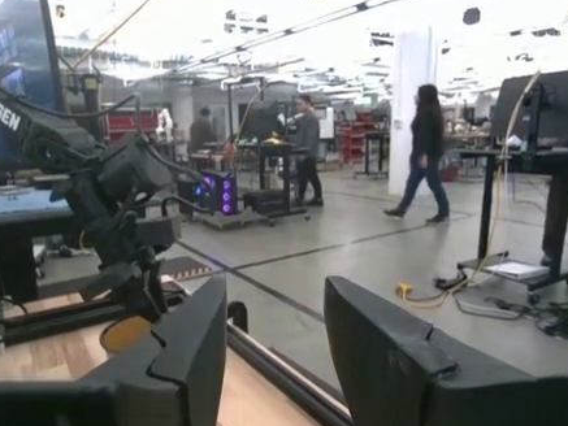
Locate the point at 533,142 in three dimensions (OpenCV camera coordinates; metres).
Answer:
(1.668, -0.477, 3.049)

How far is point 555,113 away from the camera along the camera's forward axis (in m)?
2.996

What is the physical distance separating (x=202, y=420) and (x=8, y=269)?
1.083 meters

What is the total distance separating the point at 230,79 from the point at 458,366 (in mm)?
6489

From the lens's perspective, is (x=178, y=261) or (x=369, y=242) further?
(x=369, y=242)

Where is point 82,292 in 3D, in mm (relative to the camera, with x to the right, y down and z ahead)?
(-228, 91, 454)

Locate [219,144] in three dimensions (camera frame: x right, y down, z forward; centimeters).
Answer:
(-91.8, -95.3, 586.4)

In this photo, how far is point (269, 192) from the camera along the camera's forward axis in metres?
5.333

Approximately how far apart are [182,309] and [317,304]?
10.013ft

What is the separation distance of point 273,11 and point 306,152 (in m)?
2.333

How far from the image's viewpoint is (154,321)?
1.748 ft

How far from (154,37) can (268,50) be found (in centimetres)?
167.1

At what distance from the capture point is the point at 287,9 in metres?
6.189

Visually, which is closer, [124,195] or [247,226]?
[124,195]

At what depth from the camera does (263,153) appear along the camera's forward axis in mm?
5387

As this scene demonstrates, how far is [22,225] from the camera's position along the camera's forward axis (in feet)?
3.093

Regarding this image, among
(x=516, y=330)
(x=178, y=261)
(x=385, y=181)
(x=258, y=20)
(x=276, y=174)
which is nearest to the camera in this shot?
(x=516, y=330)

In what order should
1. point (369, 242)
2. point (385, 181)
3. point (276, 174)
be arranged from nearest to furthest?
point (369, 242) < point (276, 174) < point (385, 181)

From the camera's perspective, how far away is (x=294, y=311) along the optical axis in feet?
9.596

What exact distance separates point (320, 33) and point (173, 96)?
2385mm

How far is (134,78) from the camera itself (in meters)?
5.702

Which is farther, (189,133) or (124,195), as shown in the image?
(189,133)

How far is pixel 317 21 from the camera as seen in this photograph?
20.577 ft
